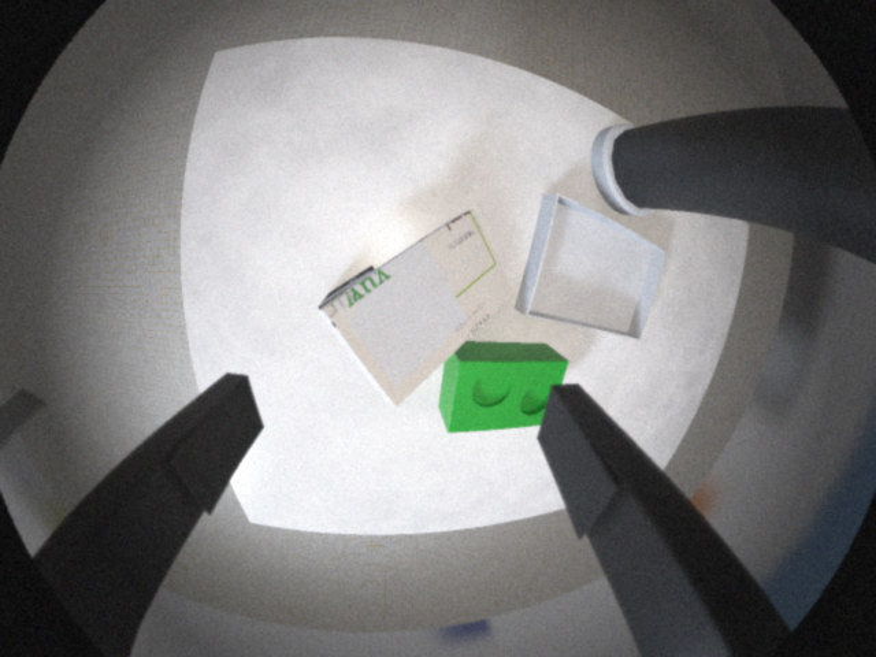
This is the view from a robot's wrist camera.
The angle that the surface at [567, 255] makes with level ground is 0 deg.
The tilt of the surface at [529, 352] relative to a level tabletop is 90 deg.
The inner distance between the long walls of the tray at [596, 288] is 0.094 metres.
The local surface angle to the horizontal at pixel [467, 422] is 0 deg.
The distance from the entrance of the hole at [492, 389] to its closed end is 0.004 metres.
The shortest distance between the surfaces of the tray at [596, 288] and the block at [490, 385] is 0.025 metres.
